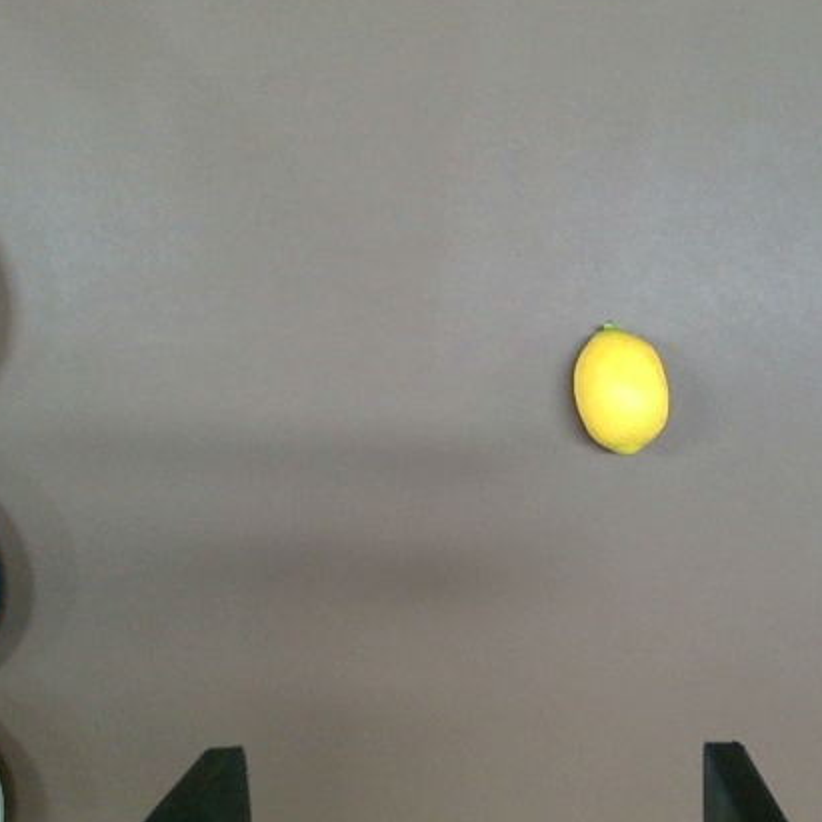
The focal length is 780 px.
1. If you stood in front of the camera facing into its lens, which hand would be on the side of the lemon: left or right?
Left.
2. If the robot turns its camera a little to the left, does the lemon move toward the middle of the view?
No.
